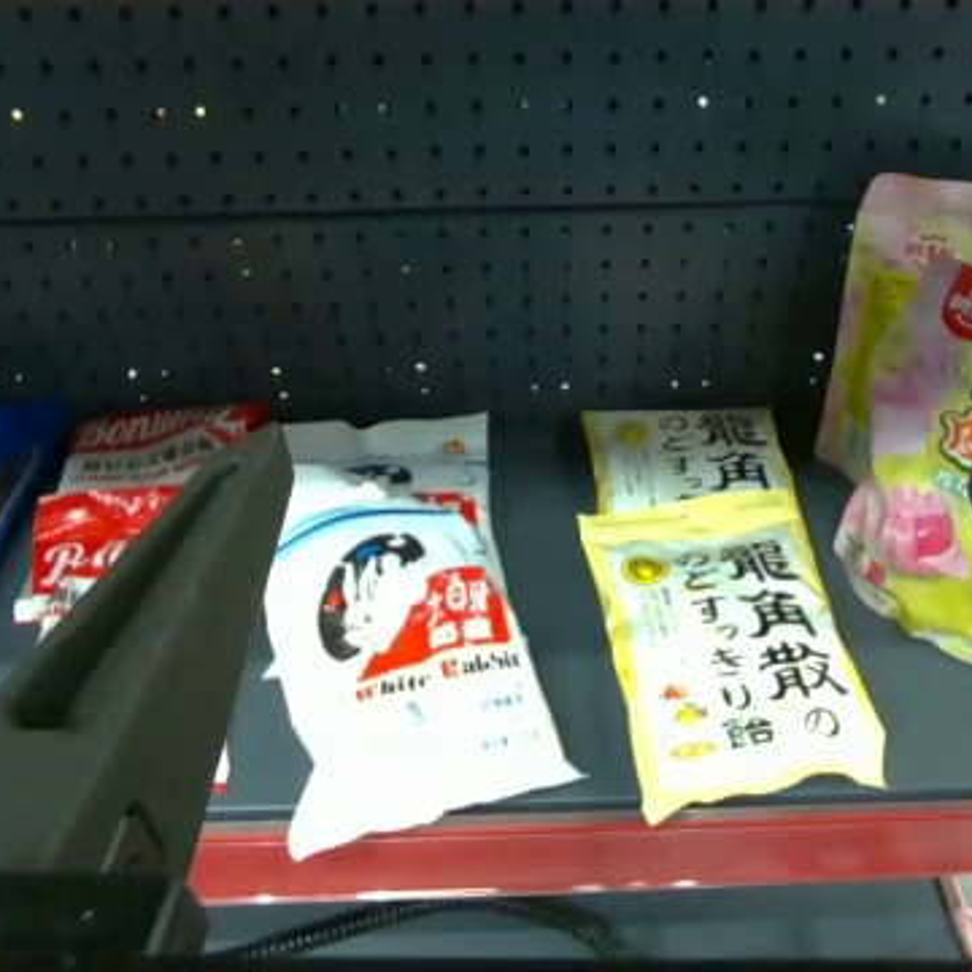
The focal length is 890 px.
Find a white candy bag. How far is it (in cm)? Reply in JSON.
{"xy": [400, 660], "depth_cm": 43.4}
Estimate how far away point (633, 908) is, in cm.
77.3
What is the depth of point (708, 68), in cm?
46.0
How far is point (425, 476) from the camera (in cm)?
54.6
